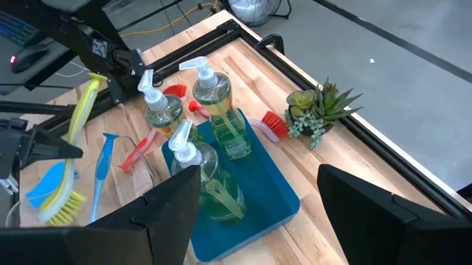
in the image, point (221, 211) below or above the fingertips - below
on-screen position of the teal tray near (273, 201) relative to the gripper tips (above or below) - below
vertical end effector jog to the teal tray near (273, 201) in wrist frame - down: 22.6 cm
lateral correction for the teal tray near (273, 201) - right: 5.1 cm
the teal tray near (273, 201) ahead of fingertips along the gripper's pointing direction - 28.1 cm
